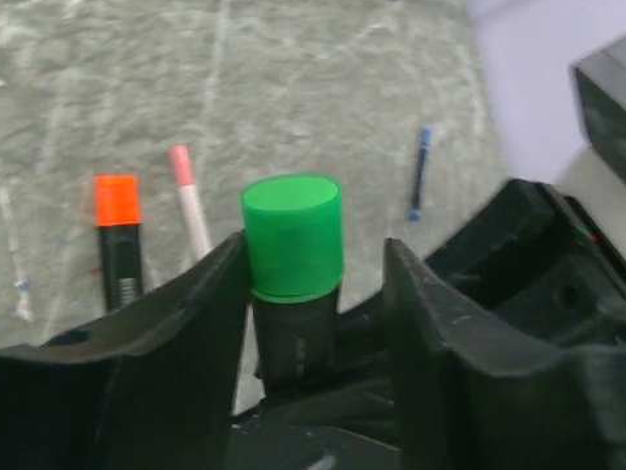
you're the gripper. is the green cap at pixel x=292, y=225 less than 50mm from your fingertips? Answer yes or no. yes
